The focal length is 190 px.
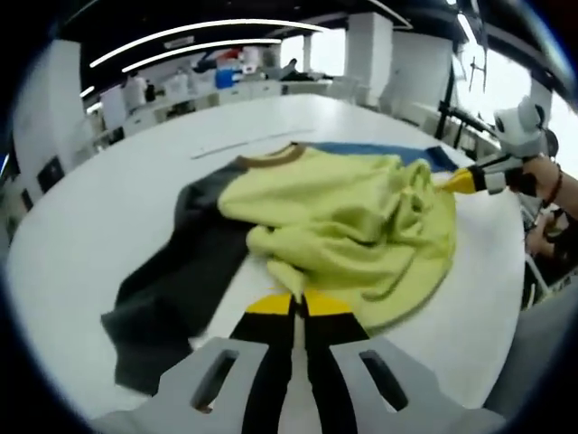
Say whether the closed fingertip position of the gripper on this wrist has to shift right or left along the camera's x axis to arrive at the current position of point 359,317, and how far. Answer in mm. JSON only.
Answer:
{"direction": "right", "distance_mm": 49}

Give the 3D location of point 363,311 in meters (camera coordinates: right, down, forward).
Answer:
(0.050, 0.074, 0.123)

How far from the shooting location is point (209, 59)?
3.865 m

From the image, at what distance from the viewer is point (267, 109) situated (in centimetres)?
65.0

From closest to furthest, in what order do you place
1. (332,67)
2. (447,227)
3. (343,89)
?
(447,227) < (343,89) < (332,67)

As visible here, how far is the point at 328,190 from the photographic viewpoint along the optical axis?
204 millimetres

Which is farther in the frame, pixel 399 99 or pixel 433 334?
pixel 399 99

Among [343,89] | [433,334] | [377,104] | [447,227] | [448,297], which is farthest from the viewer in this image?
[377,104]

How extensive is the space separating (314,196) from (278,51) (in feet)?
21.226

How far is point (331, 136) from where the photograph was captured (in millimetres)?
422

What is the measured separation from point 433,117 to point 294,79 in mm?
1873

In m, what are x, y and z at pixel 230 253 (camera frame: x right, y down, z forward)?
(-0.063, 0.040, 0.175)

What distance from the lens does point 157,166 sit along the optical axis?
12.95 inches

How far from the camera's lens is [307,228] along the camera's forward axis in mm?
156

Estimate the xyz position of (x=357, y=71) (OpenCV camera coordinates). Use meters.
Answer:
(1.418, -3.250, 3.411)

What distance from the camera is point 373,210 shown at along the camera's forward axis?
0.155m

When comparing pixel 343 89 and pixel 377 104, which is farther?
pixel 377 104

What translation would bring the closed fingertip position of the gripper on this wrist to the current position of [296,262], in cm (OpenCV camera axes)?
(0.3, -1.2, 2.0)

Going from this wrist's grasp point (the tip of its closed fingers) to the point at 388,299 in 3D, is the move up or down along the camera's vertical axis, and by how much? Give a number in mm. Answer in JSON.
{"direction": "down", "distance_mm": 20}

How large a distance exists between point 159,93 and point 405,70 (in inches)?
233.51

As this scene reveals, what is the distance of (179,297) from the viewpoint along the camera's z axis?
0.444 ft

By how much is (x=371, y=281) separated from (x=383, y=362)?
0.320 feet

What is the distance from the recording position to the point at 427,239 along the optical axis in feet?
0.533

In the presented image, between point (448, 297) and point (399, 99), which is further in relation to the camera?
point (399, 99)

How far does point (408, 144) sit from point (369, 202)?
40.8 cm

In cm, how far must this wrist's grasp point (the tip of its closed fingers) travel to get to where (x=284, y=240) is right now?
3.8

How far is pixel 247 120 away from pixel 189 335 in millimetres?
571
